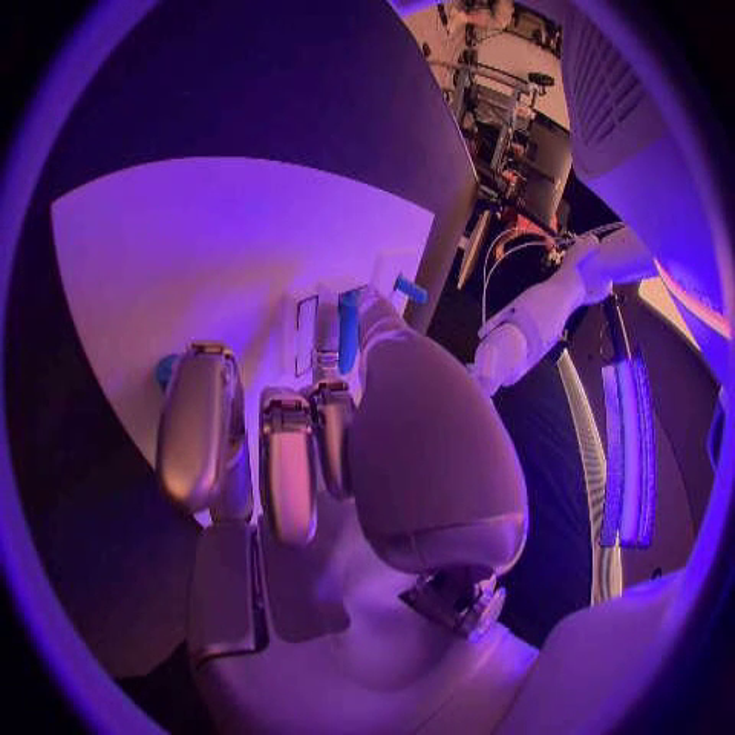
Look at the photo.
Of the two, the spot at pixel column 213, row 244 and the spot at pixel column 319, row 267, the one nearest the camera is the spot at pixel column 213, row 244.
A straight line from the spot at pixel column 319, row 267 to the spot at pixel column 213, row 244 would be 0.080 m long.
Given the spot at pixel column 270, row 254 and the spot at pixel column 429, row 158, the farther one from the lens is the spot at pixel column 429, row 158.
